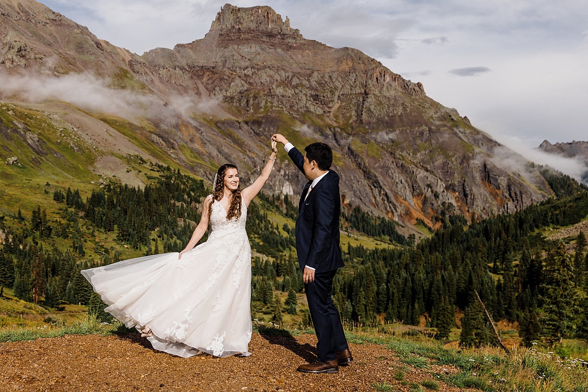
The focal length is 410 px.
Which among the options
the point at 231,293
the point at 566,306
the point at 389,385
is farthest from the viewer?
the point at 566,306

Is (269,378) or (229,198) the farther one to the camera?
(229,198)

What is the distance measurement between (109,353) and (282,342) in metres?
4.90

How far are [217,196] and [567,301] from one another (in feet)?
209

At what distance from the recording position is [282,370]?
952 centimetres

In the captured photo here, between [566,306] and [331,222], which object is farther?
[566,306]

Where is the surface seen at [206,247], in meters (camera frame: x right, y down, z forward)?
(-2.39, 1.42, 11.20)

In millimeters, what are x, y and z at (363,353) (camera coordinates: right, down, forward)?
(2002, 4588, 11956)

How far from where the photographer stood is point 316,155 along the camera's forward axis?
32.0 ft

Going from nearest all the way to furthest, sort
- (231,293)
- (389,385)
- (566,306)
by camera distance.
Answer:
(389,385) → (231,293) → (566,306)

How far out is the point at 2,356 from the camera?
959 cm

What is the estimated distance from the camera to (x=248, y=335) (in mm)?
10929

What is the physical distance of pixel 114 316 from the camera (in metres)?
11.3

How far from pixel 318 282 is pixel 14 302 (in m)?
56.7

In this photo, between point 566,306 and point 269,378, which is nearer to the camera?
point 269,378

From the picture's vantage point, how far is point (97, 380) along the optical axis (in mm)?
8456

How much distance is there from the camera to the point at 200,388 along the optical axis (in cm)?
820

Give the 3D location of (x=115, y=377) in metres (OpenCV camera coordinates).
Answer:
(-3.79, 3.86, 8.64)

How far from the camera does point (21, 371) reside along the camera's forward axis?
872 centimetres

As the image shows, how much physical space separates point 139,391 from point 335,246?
5.13m

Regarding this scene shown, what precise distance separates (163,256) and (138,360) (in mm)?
2899

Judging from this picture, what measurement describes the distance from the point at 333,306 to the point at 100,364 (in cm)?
558

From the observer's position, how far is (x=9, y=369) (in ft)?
28.7
